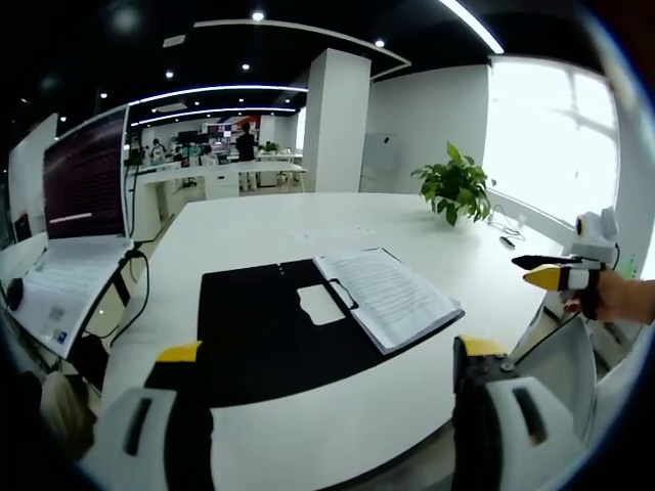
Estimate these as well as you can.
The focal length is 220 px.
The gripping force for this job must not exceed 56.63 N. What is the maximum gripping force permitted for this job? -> The maximum permitted gripping force is 56.63 N.
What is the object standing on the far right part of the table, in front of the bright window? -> A leafy plant
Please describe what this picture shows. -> The picture shows a white table in an office, with an open black folder holding printed papers, a laptop to the left, a green plant to the right, and gripper jaws in the foreground.
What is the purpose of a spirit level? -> A spirit level is used to check whether a surface is horizontal or vertical.
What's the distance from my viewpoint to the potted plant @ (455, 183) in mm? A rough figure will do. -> 808 millimetres from the camera.
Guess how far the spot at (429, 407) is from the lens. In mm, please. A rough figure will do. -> Estimated at 203 millimetres.
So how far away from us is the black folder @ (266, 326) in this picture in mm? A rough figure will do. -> Close to 325 millimetres.
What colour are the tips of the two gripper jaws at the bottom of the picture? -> Yellow
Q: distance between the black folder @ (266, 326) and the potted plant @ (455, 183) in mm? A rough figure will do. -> About 914 millimetres.
